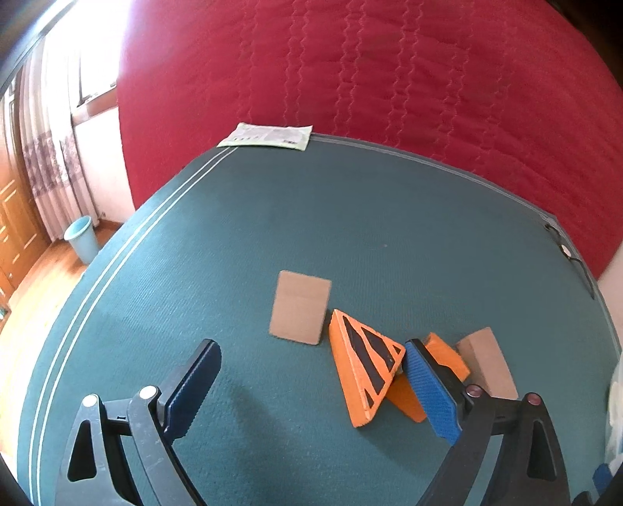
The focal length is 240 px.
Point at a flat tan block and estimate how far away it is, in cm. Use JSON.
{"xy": [300, 307], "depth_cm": 13.6}
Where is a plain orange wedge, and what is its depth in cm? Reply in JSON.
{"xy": [444, 354], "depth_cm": 11.0}
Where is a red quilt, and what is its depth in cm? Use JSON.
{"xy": [389, 78], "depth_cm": 31.1}
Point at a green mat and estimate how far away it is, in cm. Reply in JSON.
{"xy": [253, 233], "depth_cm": 20.1}
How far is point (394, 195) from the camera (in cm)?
26.6
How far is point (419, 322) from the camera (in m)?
0.154
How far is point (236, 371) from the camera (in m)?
0.124
